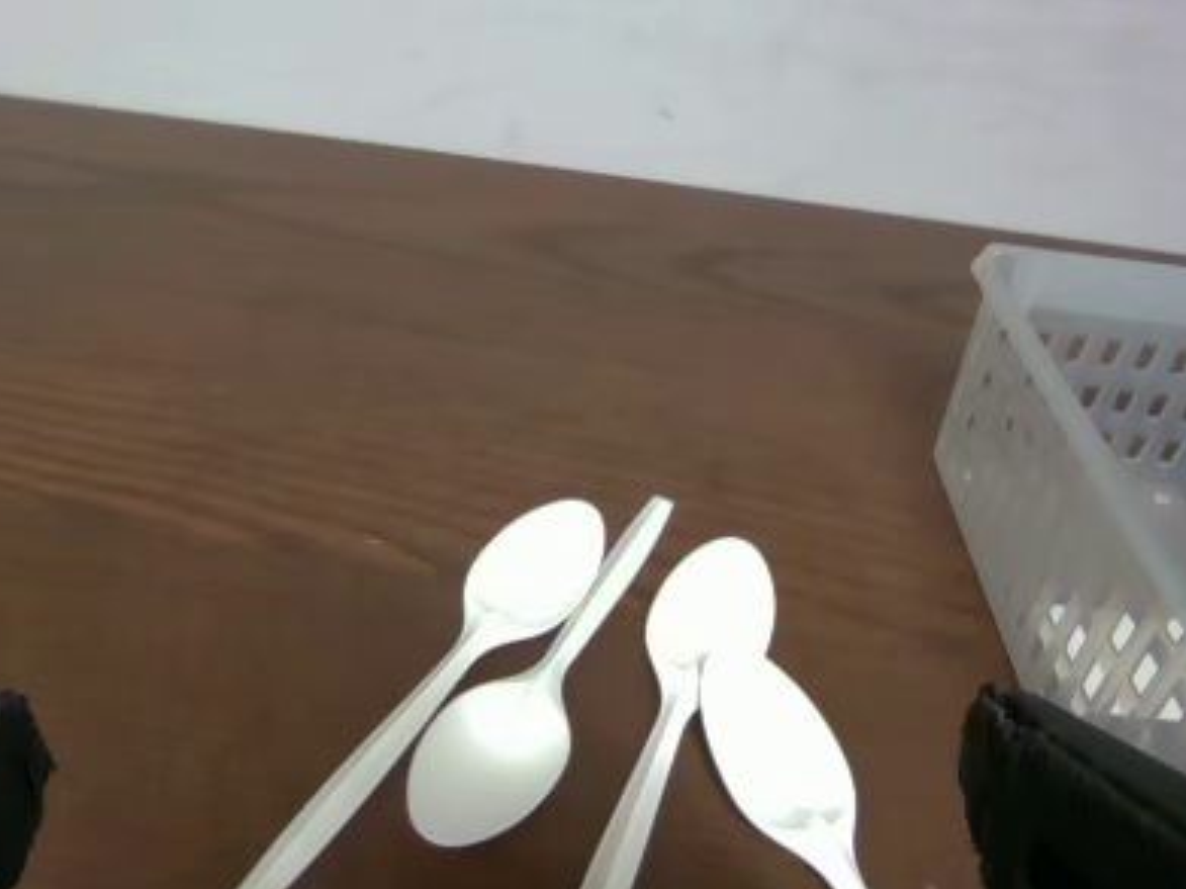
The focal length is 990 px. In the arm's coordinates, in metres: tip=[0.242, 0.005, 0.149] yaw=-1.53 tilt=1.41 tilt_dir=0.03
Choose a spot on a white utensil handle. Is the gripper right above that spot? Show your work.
White utensil handle: at (623, 845)
Where the gripper would land: below the image
Offset right in the image ≈ 0.049 m
Offset up in the image ≈ 0.083 m
Image right, in the arm's axes = (cos(yaw), sin(yaw)) = (cos(-1.53), sin(-1.53)) = (0.041, -0.999)
Image up, in the arm's axes = (-sin(yaw), cos(yaw)) = (0.999, 0.041)
Move = offset right × image right + offset up × image up = 0.049 × (0.041, -0.999) + 0.083 × (0.999, 0.041) = (0.085, -0.046) m
New position = tip + move = (0.242, 0.005) + (0.085, -0.046) = (0.327, -0.041) m
Length of the move = √(0.085² + (-0.046)²) = 0.097 m
Lined up (within 0.02 m)? 0.097 ≥ 0.02, so no
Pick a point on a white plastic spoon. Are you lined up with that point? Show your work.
White plastic spoon: at (771, 741)
Where the gripper would land: below the image
Offset right in the image ≈ 0.094 m
Offset up in the image ≈ 0.112 m
Image right, in the arm's axes = (cos(yaw), sin(yaw)) = (cos(-1.53), sin(-1.53)) = (0.041, -0.999)
Image up, in the arm's axes = (-sin(yaw), cos(yaw)) = (0.999, 0.041)
Move = offset right × image right + offset up × image up = 0.094 × (0.041, -0.999) + 0.112 × (0.999, 0.041) = (0.116, -0.089) m
New position = tip + move = (0.242, 0.005) + (0.116, -0.089) = (0.358, -0.084) m
Length of the move = √(0.116² + (-0.089)²) = 0.146 m
Lined up (within 0.02 m)? 0.146 ≥ 0.02, so no
